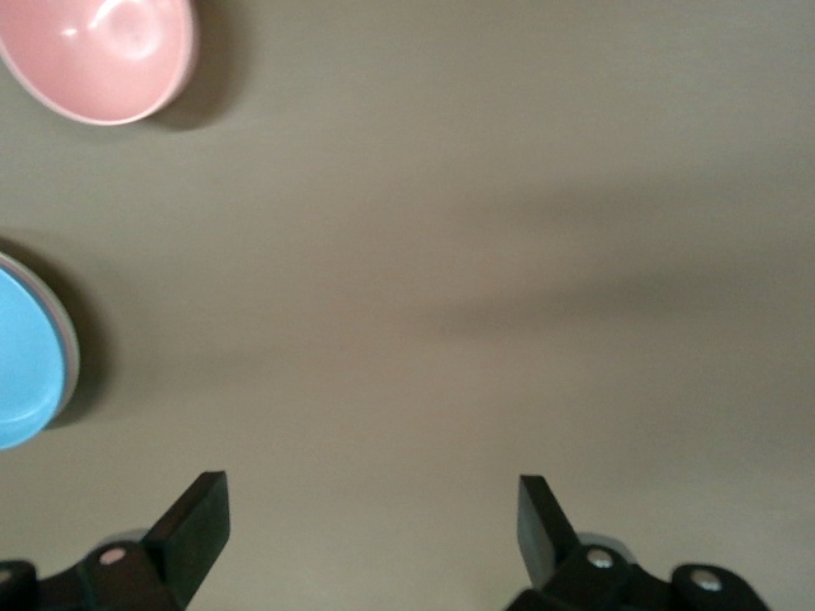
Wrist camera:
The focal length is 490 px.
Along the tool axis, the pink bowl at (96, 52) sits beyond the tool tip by 10 inches.
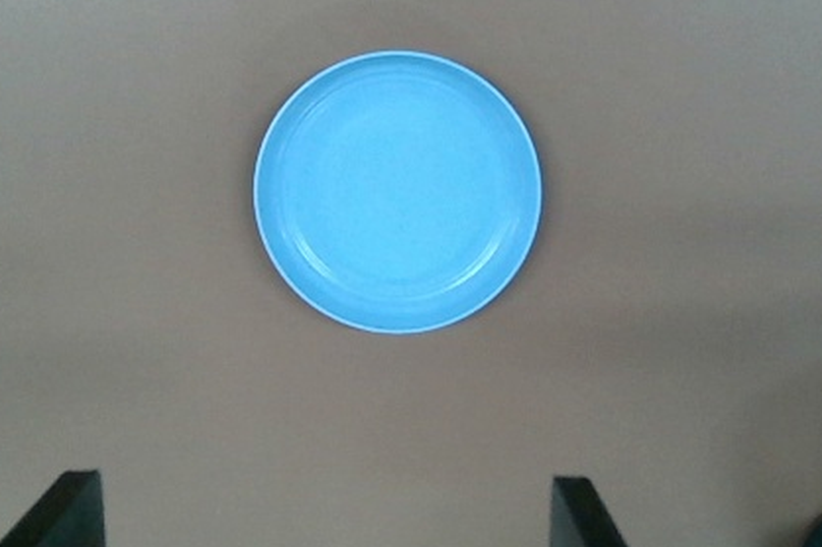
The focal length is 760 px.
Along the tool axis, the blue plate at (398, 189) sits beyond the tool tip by 15 inches.
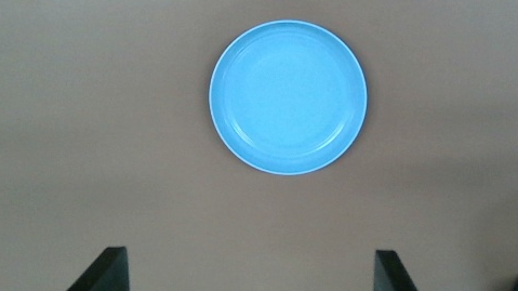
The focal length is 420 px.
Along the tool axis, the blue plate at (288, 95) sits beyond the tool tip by 15 inches.
